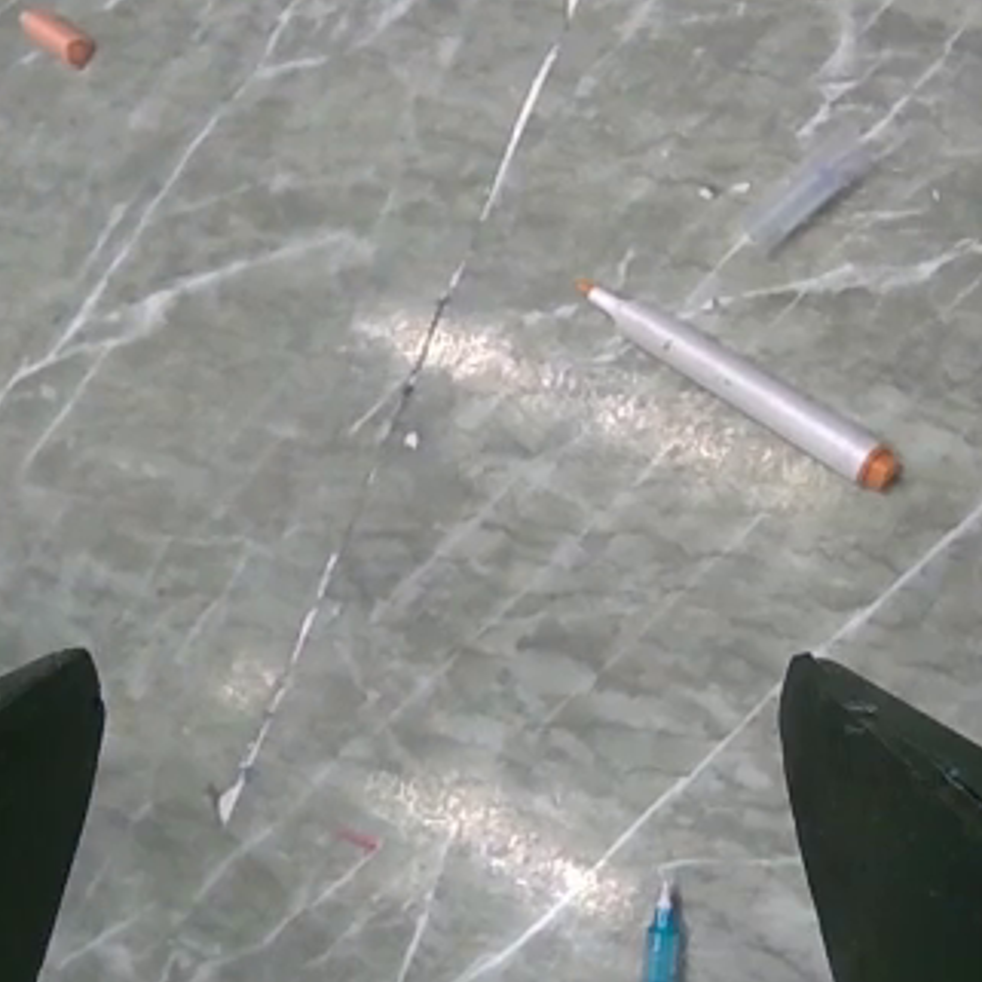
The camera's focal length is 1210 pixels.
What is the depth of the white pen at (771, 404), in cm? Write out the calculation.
Actual span ≈ 11.1 cm
Edges: (578, 290), (894, 477)
Span in the image = sqrt((894 - 578)^2 + (477 - 290)^2) = 367 px
Distance from the camera = focal length * actual span / span in the image = 1210 * 11.1 / 367 = 36.6 cm
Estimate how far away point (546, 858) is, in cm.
36.3
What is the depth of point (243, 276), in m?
0.432
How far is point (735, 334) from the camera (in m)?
0.360
